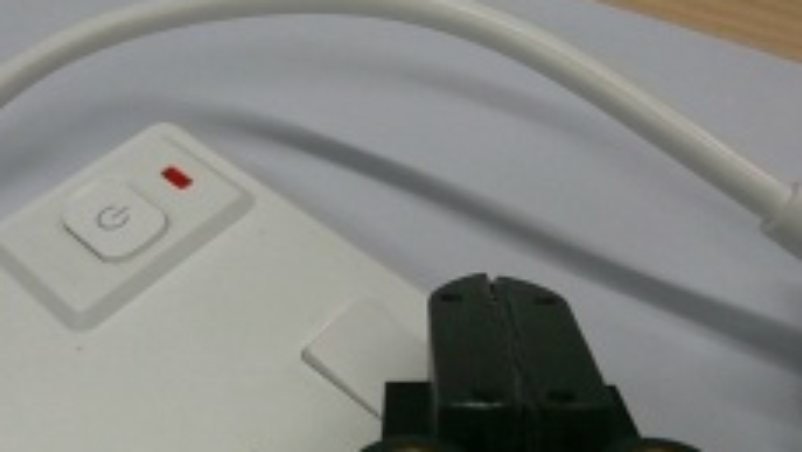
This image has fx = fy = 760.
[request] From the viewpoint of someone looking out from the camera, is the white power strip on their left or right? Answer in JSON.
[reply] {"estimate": "left"}
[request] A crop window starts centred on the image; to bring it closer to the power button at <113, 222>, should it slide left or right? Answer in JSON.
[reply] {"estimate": "left"}
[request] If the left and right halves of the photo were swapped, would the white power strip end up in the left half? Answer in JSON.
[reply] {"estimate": "no"}
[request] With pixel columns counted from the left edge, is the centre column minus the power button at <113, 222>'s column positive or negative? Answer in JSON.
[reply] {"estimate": "positive"}
